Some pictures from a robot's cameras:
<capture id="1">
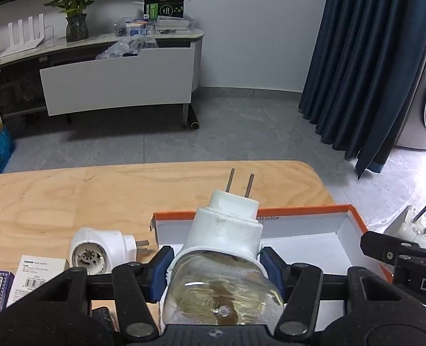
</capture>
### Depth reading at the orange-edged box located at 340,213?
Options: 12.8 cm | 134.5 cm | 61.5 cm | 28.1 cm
28.1 cm

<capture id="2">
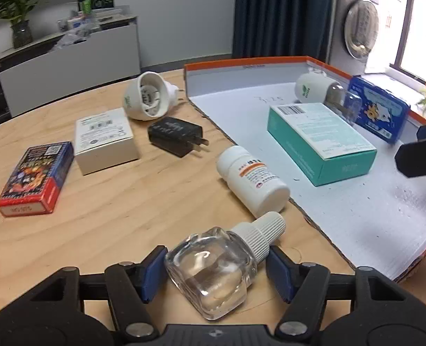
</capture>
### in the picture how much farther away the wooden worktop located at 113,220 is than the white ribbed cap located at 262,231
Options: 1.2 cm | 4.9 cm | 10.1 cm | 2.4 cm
4.9 cm

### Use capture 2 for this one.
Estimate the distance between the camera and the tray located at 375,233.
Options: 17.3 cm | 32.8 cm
17.3 cm

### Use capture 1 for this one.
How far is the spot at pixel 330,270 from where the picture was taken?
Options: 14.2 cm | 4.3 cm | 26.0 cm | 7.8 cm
26.0 cm

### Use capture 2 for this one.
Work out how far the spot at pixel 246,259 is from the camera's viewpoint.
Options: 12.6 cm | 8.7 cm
12.6 cm

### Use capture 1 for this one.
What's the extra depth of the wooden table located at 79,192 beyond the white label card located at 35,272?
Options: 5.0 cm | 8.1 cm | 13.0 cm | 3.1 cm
13.0 cm

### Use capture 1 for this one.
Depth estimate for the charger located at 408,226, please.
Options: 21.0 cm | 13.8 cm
13.8 cm

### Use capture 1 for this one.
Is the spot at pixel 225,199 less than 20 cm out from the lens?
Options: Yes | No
Yes

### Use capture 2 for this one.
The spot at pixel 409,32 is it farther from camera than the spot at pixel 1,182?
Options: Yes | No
Yes

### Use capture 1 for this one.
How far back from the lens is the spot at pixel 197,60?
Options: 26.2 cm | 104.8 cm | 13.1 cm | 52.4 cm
104.8 cm

